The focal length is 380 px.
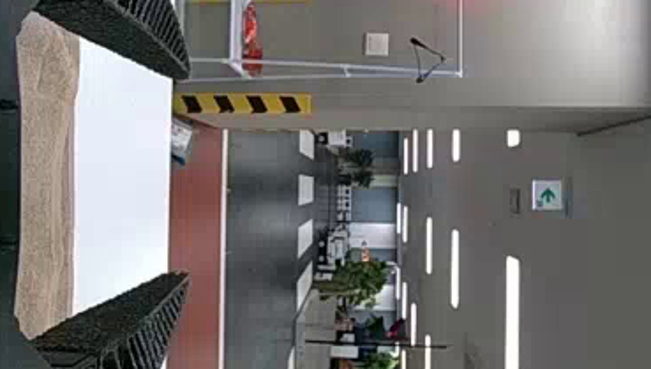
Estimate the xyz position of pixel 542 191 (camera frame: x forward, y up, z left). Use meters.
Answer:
(2.871, -0.054, -1.676)

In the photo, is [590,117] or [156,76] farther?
[590,117]

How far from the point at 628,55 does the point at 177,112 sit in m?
2.493

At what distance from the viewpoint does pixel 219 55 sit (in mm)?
2144

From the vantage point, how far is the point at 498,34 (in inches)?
78.73

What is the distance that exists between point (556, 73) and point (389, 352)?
11.906m

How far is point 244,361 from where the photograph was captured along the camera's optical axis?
3.767m

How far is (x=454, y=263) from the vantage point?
6427mm

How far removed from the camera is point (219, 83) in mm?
2133

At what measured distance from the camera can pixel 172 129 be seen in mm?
2023

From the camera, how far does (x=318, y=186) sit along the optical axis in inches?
371.63

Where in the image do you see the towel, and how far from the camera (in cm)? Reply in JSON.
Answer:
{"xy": [46, 186], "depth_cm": 34.3}

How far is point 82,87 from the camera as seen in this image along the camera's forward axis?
39.2 cm

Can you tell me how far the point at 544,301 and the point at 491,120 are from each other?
1893 mm

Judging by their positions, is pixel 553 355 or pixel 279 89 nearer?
pixel 279 89

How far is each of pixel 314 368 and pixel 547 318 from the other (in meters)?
6.446

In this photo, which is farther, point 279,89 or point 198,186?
point 198,186

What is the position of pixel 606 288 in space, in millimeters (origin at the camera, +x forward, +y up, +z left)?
(2422, -682, -1837)
